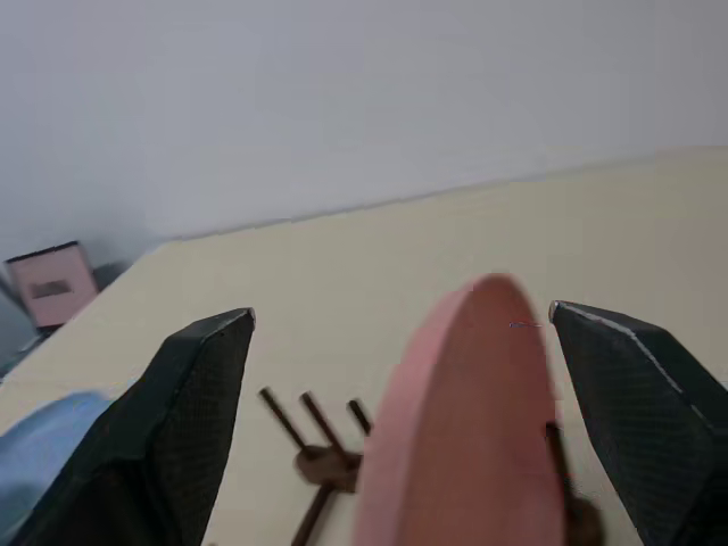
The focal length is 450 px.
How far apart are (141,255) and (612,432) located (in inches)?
39.96

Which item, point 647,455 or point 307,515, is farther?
point 307,515

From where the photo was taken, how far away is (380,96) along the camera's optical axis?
59.2 centimetres

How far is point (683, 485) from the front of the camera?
0.062 meters

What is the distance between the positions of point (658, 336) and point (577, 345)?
20 millimetres

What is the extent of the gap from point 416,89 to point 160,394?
1.891 feet

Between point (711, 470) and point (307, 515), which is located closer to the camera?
point (711, 470)

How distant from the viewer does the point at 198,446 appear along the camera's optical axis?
0.071 m

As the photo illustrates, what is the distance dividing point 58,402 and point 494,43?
672 millimetres

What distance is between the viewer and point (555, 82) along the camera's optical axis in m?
0.519

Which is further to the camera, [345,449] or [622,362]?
[345,449]

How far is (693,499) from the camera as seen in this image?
0.061m

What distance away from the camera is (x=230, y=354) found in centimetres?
8.8

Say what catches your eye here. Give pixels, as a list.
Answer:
- pink plate (465, 421)

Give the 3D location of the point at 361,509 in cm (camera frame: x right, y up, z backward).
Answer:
(0.1, -5.6, -10.6)

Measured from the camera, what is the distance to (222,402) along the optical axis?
0.082 m

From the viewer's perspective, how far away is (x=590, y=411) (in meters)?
0.088

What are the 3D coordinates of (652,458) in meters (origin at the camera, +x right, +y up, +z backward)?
(0.045, -0.028, -0.068)
